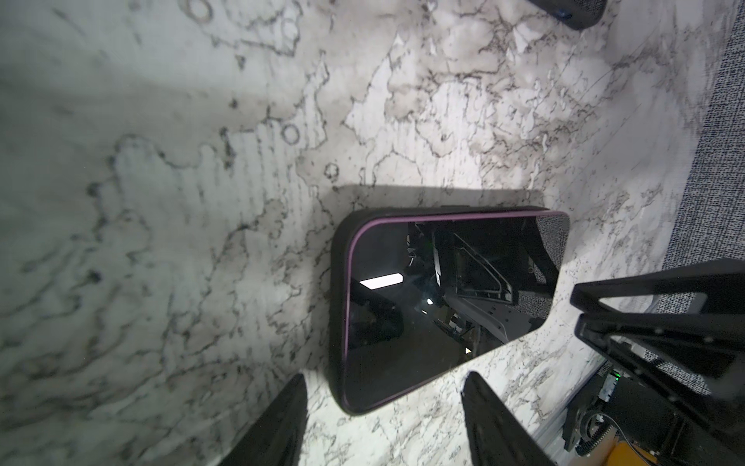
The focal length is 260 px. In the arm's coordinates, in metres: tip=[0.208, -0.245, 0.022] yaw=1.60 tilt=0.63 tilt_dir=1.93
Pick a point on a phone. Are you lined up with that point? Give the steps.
Phone: pixel (443, 277)
Where the gripper would land if lowered vertically: (370, 377)
Error right in the picture: about 0.036 m
Error up in the picture: about 0.030 m
Picture right, in the arm's axes = (cos(yaw), sin(yaw)) = (cos(1.60), sin(1.60)) = (-0.029, 1.000)
Picture up, in the arm's axes = (-sin(yaw), cos(yaw)) = (-1.000, -0.029)
Move = error right * picture right + error up * picture up = 0.036 * (-0.029, 1.000) + 0.030 * (-1.000, -0.029) = (-0.031, 0.035) m
New position = tip + move = (0.208, -0.245) + (-0.031, 0.035) = (0.177, -0.210) m
Length of the move = sqrt((-0.031)^2 + 0.035^2) = 0.047 m
Lined up (within 0.02 m)? 0.047 >= 0.02, so no
